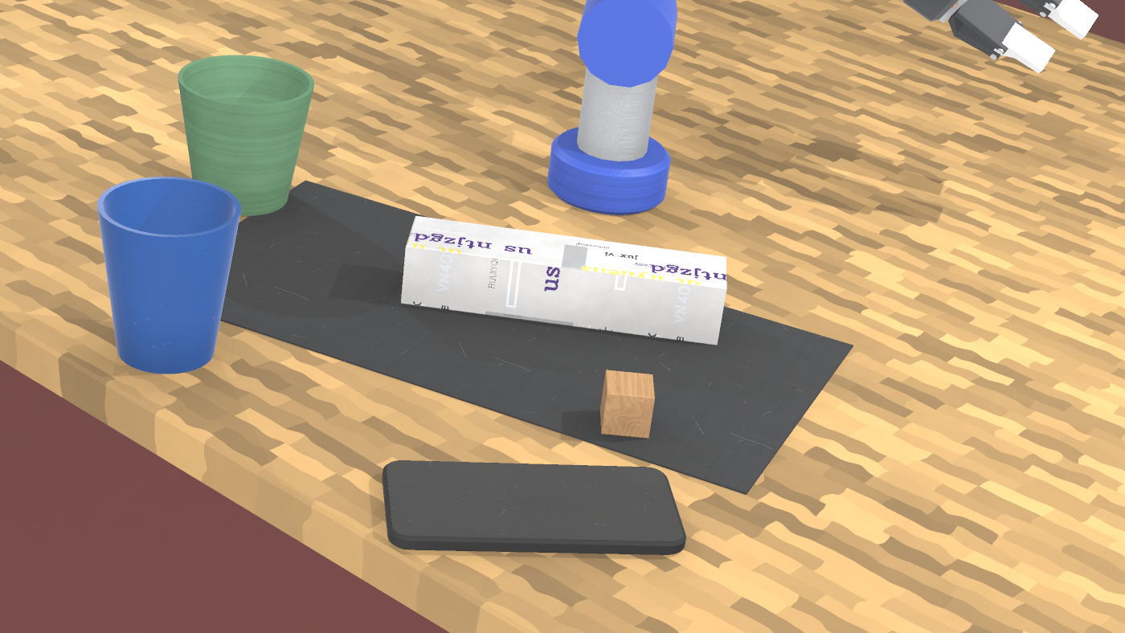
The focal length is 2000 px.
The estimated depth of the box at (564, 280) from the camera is 1.23 metres.
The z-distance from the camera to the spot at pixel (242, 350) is 1.17 metres.
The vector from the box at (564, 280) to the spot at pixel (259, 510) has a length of 0.26 metres.
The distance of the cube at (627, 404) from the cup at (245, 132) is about 0.34 metres.
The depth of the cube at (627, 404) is 1.12 metres.
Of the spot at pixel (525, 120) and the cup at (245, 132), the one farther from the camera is the spot at pixel (525, 120).
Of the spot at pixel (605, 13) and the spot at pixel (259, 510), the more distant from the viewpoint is the spot at pixel (605, 13).
